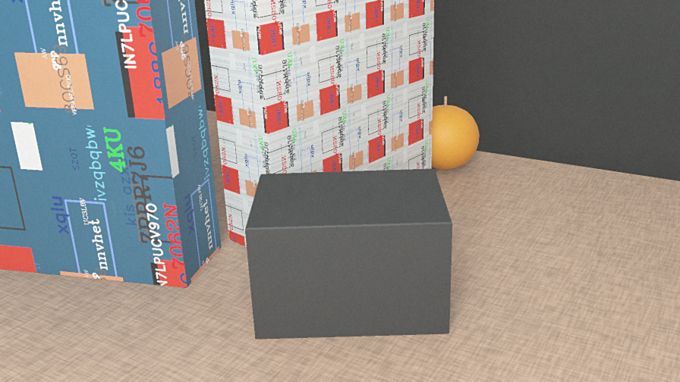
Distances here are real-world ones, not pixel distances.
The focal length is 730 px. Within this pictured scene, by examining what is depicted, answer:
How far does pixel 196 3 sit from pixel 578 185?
880mm

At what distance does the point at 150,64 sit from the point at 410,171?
7.06 inches

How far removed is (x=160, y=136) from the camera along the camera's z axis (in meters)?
0.460

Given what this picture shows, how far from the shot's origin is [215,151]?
2.508 ft

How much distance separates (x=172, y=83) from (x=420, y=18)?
9.08 inches

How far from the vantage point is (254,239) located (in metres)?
0.416

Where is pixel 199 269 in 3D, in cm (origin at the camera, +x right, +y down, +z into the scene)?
(-10.0, 5.6, 52.1)

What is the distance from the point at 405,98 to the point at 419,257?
221mm

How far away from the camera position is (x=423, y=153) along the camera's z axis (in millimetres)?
649

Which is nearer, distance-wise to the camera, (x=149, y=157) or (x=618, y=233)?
(x=149, y=157)

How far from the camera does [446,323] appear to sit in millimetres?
437

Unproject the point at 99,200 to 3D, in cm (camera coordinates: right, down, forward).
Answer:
(-16.2, 0.6, 49.1)

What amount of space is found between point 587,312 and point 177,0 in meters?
0.325

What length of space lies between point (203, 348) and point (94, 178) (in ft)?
0.459

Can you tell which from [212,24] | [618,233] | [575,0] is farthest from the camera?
[575,0]

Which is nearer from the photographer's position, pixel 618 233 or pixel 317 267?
pixel 317 267

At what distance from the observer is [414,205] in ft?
1.428

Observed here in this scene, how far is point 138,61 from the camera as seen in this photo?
1.455ft

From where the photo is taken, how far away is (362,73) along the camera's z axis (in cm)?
55.8

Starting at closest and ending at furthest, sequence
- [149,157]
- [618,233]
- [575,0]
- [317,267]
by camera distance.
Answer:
[317,267] → [149,157] → [618,233] → [575,0]

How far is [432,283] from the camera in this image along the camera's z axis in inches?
16.79

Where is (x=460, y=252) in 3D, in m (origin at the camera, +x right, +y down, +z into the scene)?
(0.089, 0.045, 0.538)

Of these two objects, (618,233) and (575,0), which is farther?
(575,0)
